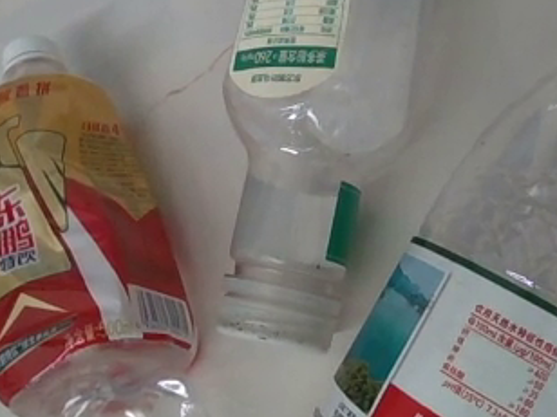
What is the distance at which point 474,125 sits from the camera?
25.6 centimetres

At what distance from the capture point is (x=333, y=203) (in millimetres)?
236

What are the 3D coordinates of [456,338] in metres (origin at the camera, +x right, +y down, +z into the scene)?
(0.044, 0.032, 0.179)

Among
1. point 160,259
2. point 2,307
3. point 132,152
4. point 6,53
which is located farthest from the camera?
point 6,53

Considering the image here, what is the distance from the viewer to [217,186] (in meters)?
0.310

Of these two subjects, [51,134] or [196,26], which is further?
[196,26]

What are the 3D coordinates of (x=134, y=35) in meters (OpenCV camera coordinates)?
(-0.076, -0.092, 0.370)

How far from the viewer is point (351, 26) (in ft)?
0.737

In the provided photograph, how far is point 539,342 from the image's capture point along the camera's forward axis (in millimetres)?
171

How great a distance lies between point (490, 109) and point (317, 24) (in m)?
0.073

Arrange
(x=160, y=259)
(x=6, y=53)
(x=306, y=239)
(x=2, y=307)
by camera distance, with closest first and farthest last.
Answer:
(x=306, y=239) → (x=2, y=307) → (x=160, y=259) → (x=6, y=53)

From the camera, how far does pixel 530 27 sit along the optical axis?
0.256 metres

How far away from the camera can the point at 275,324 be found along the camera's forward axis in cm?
22.7

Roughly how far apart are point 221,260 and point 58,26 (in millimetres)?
200

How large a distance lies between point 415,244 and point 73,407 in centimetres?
13.8

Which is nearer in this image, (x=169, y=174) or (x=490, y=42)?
(x=490, y=42)

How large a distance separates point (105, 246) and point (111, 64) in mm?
143

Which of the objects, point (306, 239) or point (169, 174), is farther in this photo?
point (169, 174)

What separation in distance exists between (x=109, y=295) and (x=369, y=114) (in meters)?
0.111

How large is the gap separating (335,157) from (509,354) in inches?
3.48

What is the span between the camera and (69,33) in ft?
1.314

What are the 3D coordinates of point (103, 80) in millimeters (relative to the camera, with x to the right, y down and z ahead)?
(-93, -68, 372)

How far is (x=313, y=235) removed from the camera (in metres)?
0.233
